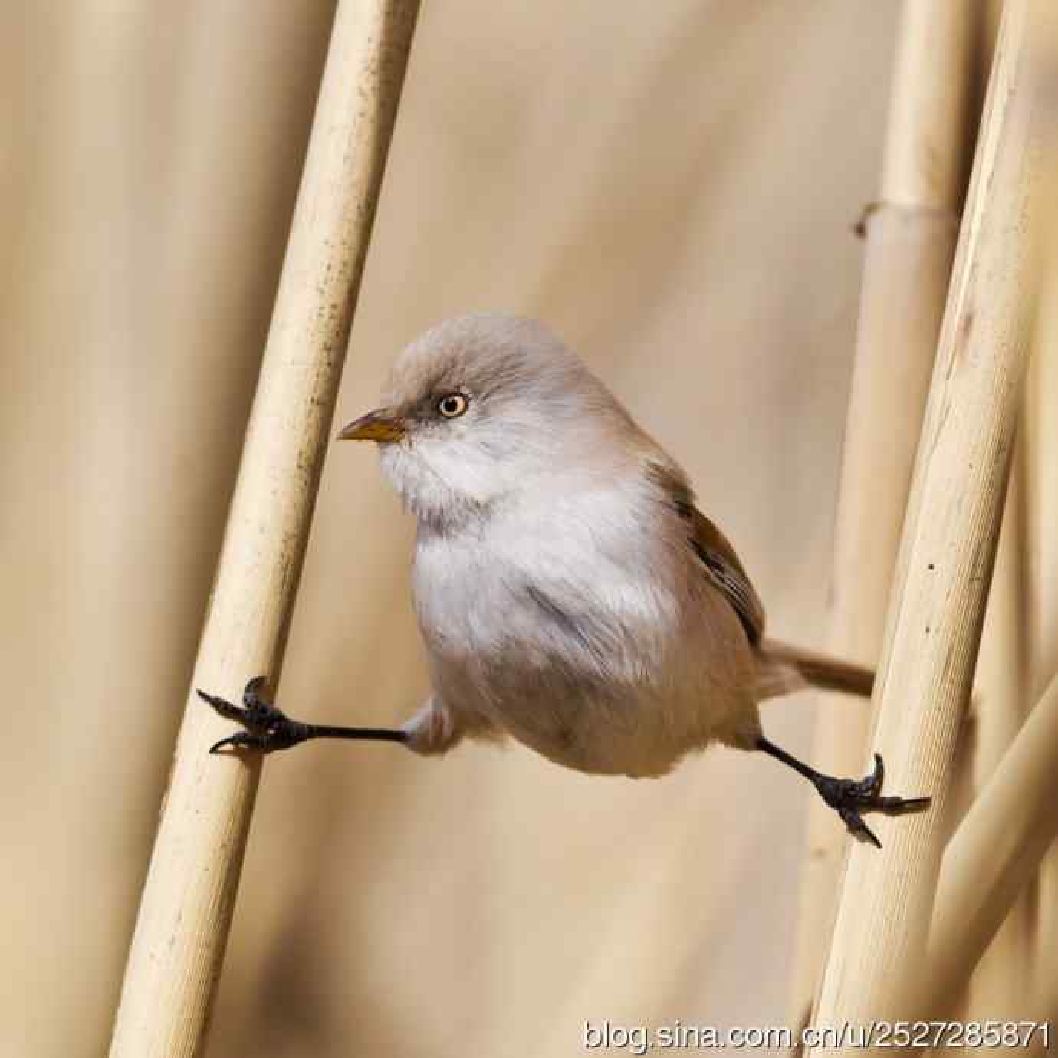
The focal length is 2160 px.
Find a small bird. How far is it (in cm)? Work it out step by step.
Position in the image: (566, 577)
Endpoints: (388, 387), (873, 841)
Apparent size = √((873 − 388)² + (841 − 387)²) = 664 px
Real size ≈ 8.8 cm
Depth = focal length × real size / apparent size = 2160 × 8.8 / 664 = 28.6 cm
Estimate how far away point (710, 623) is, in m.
0.30
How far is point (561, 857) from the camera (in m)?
0.36
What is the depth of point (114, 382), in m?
0.32
